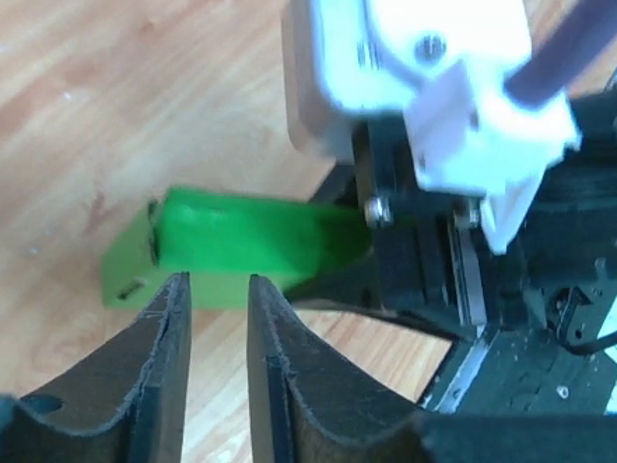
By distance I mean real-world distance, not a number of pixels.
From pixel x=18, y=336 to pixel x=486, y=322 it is 20.2 cm.
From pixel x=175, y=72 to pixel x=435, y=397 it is 24.0 cm.
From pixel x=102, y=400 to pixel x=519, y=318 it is 12.3 cm.
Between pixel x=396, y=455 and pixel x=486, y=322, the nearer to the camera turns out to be pixel x=396, y=455.
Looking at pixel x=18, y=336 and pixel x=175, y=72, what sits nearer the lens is pixel x=18, y=336.
